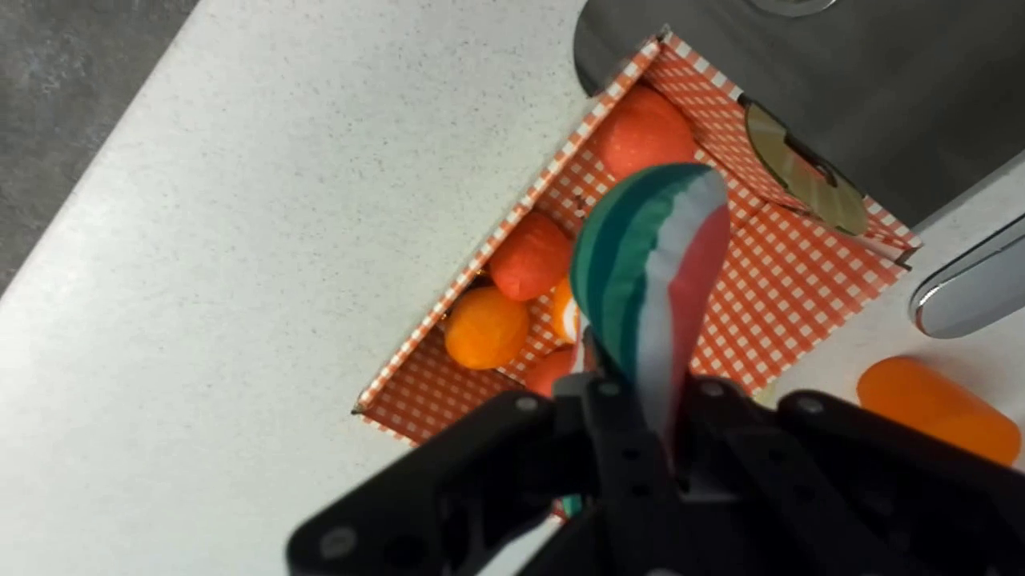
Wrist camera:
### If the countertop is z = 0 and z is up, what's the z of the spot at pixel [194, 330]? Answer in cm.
Its height is 0.0 centimetres.

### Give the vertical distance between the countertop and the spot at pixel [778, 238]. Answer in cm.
It's 3.6 centimetres up.

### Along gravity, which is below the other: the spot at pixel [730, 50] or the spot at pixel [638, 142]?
The spot at pixel [730, 50] is lower.

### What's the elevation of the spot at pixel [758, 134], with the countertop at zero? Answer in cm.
It's 11.9 centimetres up.

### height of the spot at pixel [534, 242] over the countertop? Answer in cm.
Its height is 4.7 centimetres.

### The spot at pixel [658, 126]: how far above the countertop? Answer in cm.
Its height is 5.7 centimetres.

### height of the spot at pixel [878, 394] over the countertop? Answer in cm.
It's 2.8 centimetres up.

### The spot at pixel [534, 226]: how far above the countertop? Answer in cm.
It's 3.7 centimetres up.

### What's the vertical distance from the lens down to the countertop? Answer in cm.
It's 36.6 centimetres up.

